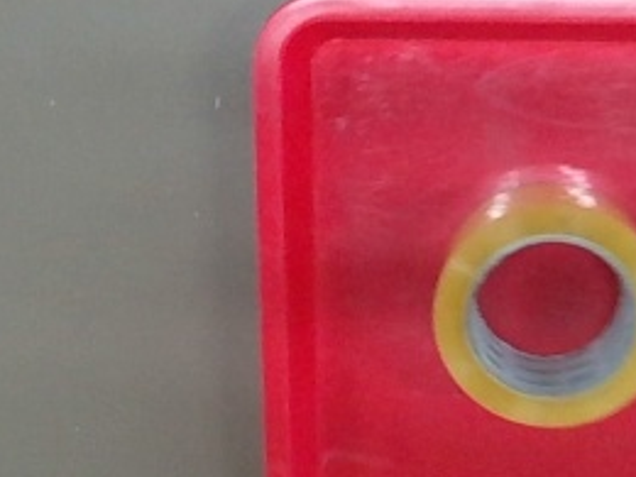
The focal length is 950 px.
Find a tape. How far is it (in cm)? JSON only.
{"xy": [578, 387], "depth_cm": 46.4}
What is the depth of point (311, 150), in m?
0.49
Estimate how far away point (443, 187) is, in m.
0.49
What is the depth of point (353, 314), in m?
0.51
